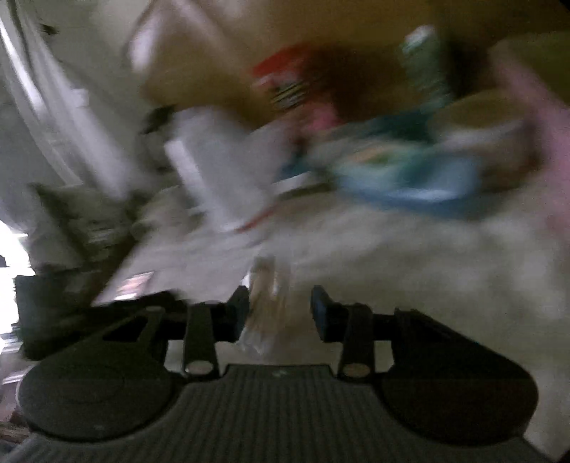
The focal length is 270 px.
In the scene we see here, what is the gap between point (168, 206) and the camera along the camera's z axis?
1.555ft

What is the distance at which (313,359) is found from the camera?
0.503 feet

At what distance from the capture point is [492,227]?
0.134 m

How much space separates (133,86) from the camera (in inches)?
26.62

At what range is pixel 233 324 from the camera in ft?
0.302

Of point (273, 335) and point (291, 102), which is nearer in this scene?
point (273, 335)

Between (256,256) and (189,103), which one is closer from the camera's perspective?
(256,256)

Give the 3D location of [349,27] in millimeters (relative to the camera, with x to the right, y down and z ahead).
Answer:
(103, -327, 317)

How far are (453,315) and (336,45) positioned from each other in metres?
0.427

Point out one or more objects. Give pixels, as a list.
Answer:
- clear packet [267,303]

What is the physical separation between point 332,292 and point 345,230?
6.7 cm

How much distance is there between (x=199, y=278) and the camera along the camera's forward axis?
0.337 meters

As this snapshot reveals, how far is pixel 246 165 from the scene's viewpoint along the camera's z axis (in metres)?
0.285

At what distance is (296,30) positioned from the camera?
36.2cm

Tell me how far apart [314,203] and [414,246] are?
5.78 inches

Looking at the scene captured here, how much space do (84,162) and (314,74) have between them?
0.996 meters

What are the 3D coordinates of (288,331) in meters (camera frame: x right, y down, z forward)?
(0.002, 0.073, 0.185)

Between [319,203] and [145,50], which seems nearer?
[319,203]
